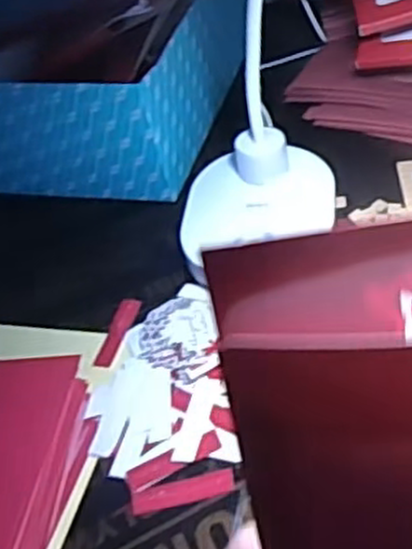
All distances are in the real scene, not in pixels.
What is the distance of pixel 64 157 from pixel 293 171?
0.20m

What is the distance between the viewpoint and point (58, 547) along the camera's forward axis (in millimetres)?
456

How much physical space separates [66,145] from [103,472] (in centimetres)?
28.2

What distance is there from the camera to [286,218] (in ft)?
1.91

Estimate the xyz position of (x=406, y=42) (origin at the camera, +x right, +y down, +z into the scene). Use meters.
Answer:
(0.178, -0.207, 0.634)

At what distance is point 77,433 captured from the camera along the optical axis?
0.51m

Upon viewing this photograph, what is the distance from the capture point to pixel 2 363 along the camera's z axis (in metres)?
0.63

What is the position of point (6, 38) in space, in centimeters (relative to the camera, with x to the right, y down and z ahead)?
(-18.6, -22.3, 71.7)

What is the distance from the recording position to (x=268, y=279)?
27.4 cm

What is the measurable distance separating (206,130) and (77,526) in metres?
0.38

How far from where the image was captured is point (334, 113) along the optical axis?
69.9cm

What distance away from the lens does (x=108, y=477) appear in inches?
19.02

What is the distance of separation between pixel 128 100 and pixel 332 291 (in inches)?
14.55

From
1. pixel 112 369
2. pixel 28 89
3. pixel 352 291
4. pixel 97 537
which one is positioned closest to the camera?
pixel 352 291

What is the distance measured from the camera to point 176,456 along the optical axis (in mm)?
481

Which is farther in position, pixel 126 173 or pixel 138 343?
pixel 126 173

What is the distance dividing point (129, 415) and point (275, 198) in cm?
20.8

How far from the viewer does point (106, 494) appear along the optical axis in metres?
0.48

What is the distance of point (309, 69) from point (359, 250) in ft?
1.65

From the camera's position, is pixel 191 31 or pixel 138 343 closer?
pixel 138 343

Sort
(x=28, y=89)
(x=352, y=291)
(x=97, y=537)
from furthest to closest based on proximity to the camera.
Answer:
(x=28, y=89)
(x=97, y=537)
(x=352, y=291)

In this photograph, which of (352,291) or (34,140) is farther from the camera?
(34,140)

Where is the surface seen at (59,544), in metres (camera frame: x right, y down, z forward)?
(-0.081, 0.152, 0.457)
